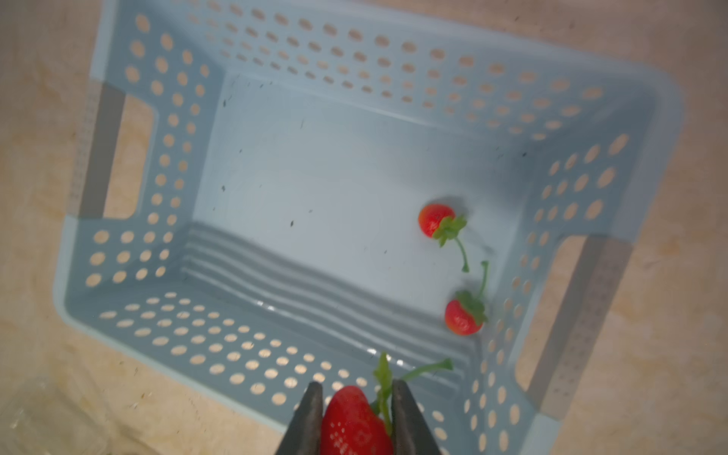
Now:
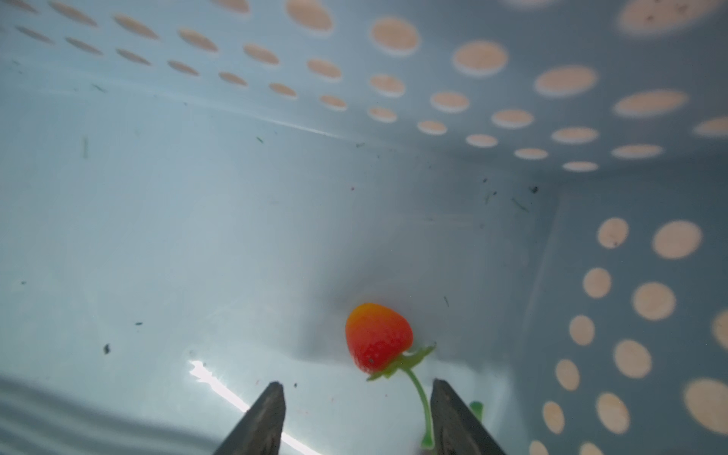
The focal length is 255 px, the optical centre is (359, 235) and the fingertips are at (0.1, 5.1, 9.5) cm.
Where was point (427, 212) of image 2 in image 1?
[468, 160]
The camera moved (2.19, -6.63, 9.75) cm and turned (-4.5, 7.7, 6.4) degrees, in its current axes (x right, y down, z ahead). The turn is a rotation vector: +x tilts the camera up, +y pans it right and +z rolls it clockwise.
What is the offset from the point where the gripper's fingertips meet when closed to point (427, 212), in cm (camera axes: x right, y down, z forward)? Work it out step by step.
Same point in image 1: (468, 160)
Lens distortion: small, but non-square pixels can throw off triangulation
Estimated depth: about 9.7 cm
Right of the camera = (x - centre x) * depth / focal length = (427 - 359) * 9.7 / 255 = 2.6 cm
Down from the camera = (y - centre y) * depth / focal length = (212 - 235) * 9.7 / 255 = -0.9 cm
Offset = (right, down, depth) - fingertips = (2.6, -0.9, 9.7) - (0.1, 5.1, 9.5) = (2.5, -6.0, 0.2) cm
Would closing now pinch that exact spot? no
